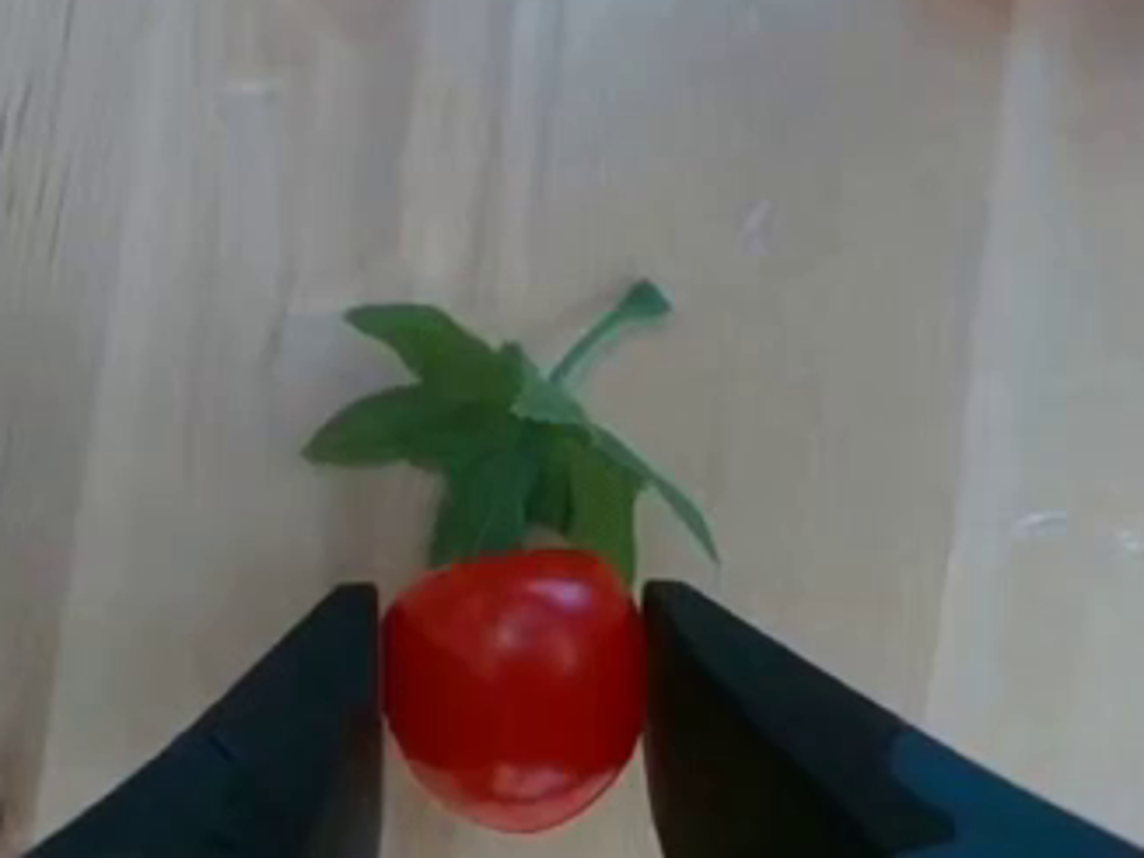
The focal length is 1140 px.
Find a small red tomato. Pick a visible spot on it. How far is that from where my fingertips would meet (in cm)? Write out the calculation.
Where the fingertips would meet: at (518, 638), depth ~ 10.9 cm
Small red tomato: at (516, 628), depth ~ 9.7 cm
Forward = object depth - fingertip depth = 9.7 - 10.9 = -1.2 cm
Right of the fingertips ~ -0.1 cm
Down from the fingertips ~ -0.3 cm
Straight-line distance = sqrt(forward**2 + right**2 + down**2) = sqrt((-1.2)**2 + (-0.1)**2 + (-0.3)**2) = 1.2 cm
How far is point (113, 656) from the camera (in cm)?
12.0
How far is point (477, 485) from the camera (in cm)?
12.0
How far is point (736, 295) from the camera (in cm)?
12.1
